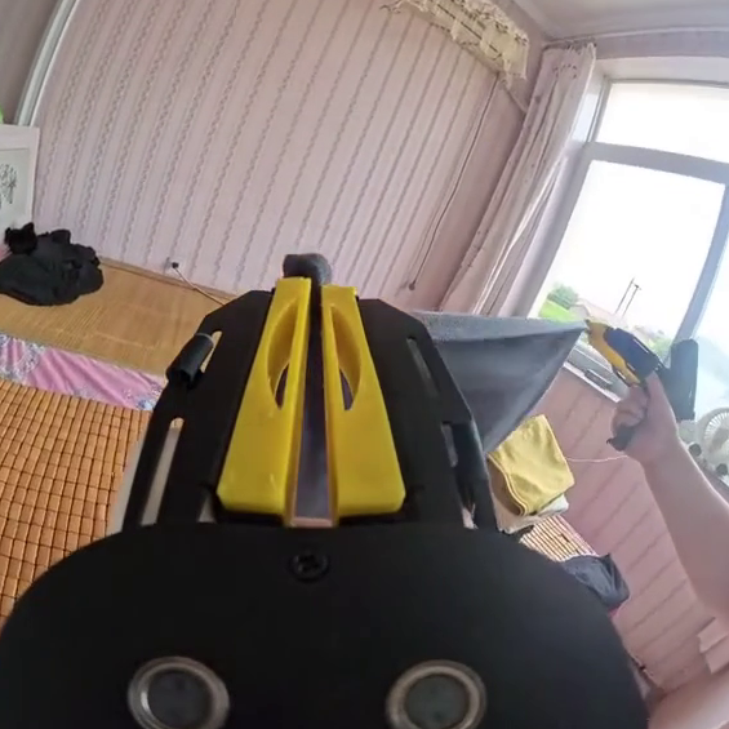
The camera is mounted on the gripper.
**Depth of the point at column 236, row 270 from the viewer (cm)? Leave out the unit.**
173.9

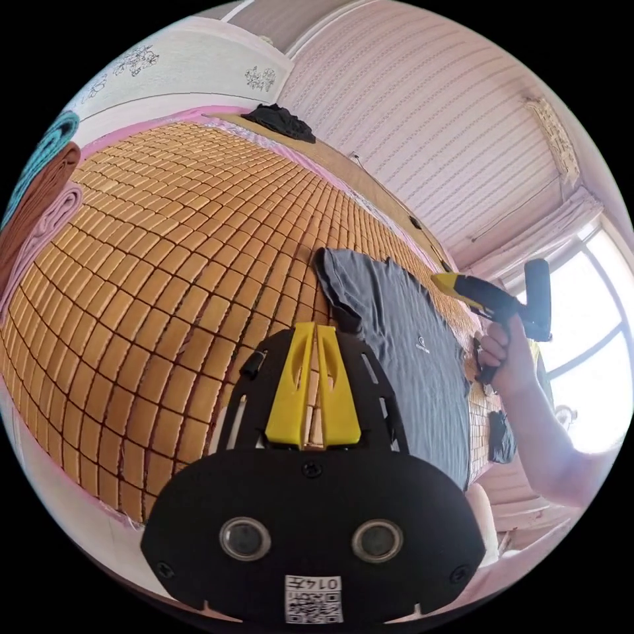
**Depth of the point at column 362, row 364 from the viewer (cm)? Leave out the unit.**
8.9

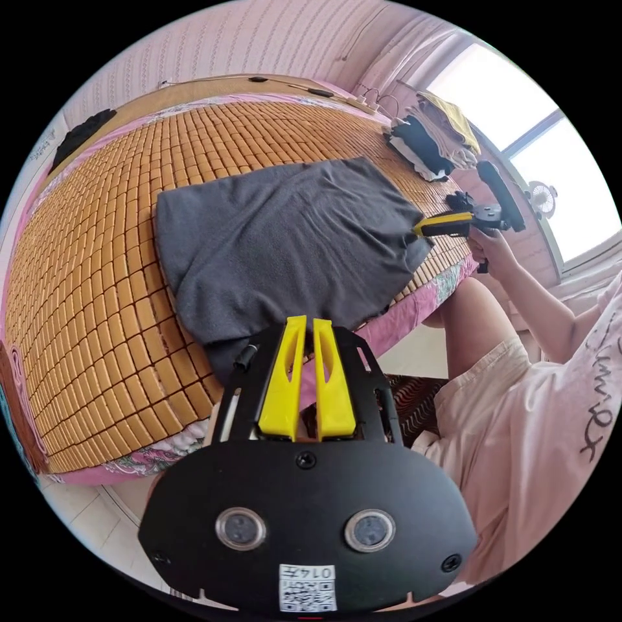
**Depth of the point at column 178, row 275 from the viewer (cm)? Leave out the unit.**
16.4

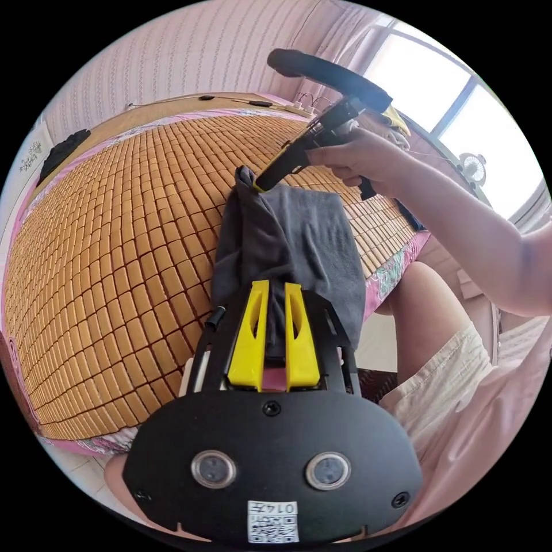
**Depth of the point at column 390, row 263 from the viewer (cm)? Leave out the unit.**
30.0

